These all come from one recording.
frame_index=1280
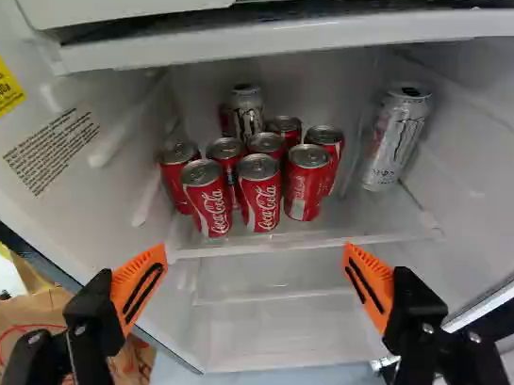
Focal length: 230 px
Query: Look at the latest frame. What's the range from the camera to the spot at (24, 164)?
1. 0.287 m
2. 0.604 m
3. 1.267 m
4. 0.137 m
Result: 4
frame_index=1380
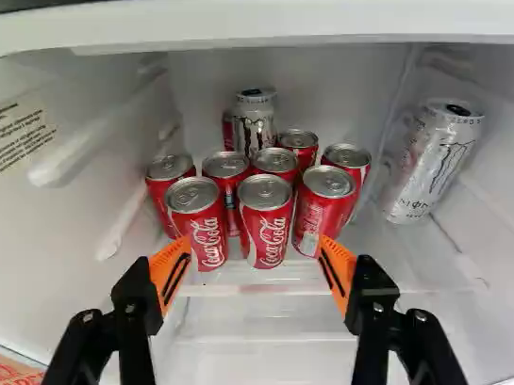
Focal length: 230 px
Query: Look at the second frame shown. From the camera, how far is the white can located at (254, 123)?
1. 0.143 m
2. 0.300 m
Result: 2
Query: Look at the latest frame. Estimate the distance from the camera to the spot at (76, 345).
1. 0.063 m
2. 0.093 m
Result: 2
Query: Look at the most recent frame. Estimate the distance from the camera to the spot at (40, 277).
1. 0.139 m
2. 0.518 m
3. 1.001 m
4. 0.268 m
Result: 1
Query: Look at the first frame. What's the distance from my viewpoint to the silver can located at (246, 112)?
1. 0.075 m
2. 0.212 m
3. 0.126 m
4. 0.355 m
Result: 4
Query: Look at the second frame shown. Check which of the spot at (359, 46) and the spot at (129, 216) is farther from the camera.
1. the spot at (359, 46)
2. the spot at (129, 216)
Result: 1
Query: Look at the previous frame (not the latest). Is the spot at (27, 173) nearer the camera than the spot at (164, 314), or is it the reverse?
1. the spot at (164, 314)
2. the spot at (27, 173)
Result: 2
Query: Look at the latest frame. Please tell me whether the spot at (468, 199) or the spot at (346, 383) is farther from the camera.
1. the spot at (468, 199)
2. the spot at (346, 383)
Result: 2
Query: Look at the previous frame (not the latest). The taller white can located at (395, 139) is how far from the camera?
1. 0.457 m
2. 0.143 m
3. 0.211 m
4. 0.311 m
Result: 4
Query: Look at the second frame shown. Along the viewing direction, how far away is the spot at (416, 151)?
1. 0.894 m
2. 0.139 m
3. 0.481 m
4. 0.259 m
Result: 4
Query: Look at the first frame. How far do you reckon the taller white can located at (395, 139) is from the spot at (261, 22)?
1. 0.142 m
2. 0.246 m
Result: 2
